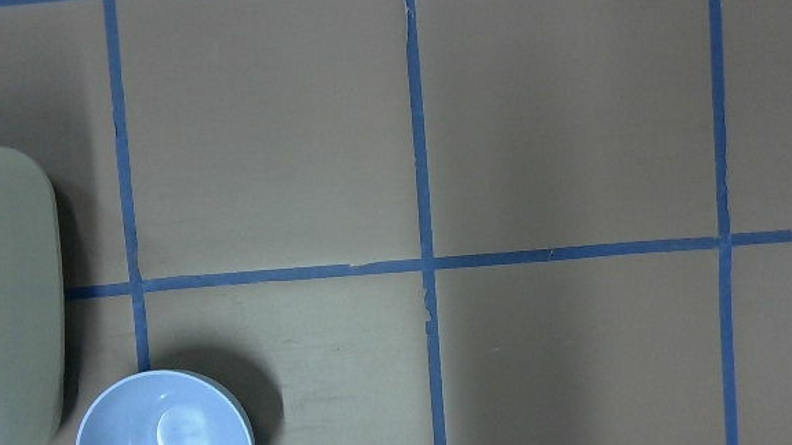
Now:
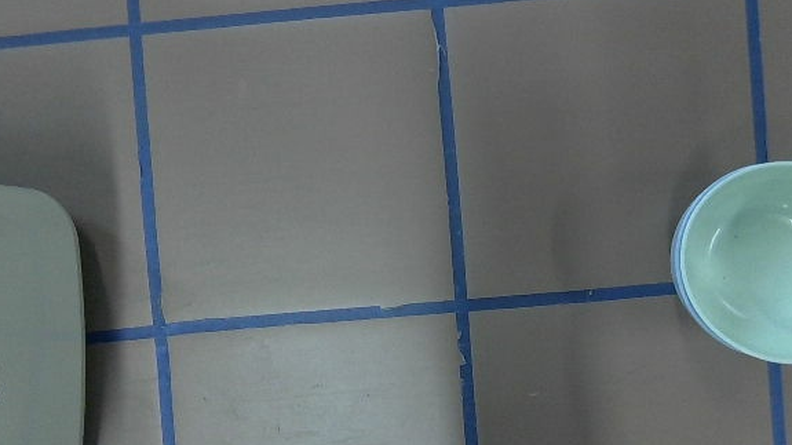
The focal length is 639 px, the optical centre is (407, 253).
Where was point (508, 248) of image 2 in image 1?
[474, 209]
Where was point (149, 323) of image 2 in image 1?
[126, 279]
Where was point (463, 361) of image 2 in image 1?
[429, 317]
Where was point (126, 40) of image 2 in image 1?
[99, 1]
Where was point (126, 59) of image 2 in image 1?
[99, 21]
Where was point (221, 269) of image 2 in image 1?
[195, 227]
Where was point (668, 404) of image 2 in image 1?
[625, 359]
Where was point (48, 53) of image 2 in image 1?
[23, 13]
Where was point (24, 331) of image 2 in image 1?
[1, 284]
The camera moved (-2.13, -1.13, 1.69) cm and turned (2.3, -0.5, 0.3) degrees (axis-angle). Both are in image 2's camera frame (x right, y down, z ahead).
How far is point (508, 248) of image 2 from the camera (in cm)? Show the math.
In image 1: (474, 209)
Lens distortion: small
With the camera's turn undone = (474, 209) rotated by (-2.3, 0.5, -0.3) degrees = (479, 234)
Parallax in x = 479 - 508 = -29 px
Pixels from centre = 479 - 407 = 72 px
Depth = (focal length * move right - pixels from centre * move ahead) / parallax = (639 * (-2.13) - 72 * 1.69) / (-29) = (-1361.07 - 121.68) / (-29) = -1482.75 / (-29) = 51.1 cm
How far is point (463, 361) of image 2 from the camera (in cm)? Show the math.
In image 1: (429, 317)
Lens distortion: small
With the camera's turn undone = (429, 317) rotated by (-2.3, 0.5, -0.3) degrees = (435, 343)
Parallax in x = 435 - 463 = -28 px
Pixels from centre = 435 - 407 = 28 px
Depth = (focal length * move right - pixels from centre * move ahead) / parallax = (639 * (-2.13) - 28 * 1.69) / (-28) = (-1361.07 - 47.32) / (-28) = -1408.39 / (-28) = 50.3 cm
